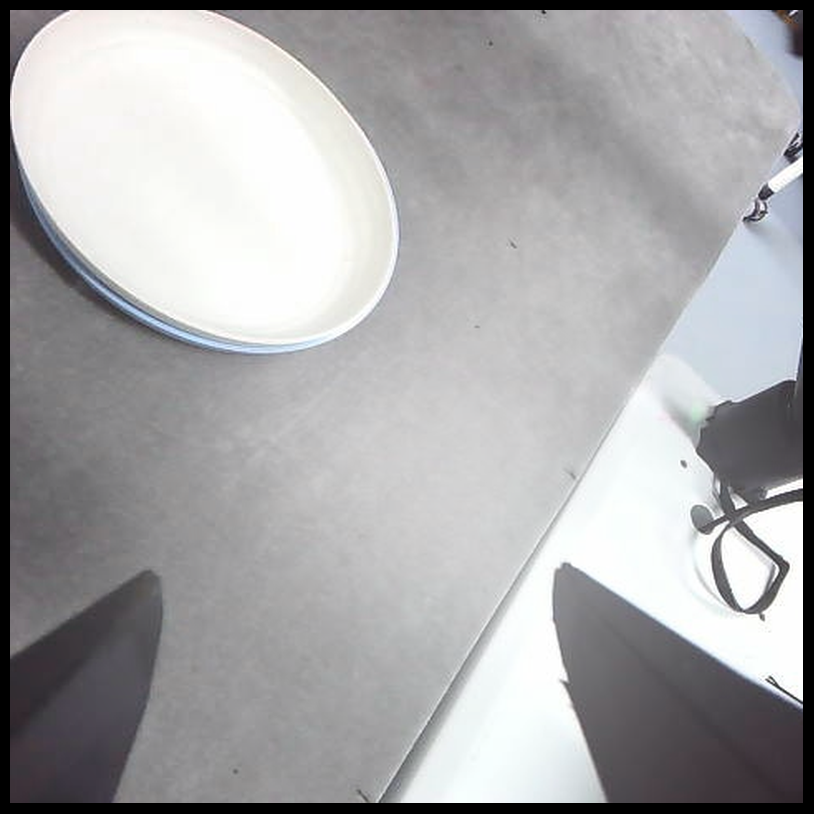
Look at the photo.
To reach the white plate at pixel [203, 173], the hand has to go left.
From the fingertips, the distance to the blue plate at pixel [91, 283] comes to 0.268 m.
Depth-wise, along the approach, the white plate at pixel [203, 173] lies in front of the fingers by 0.322 m.
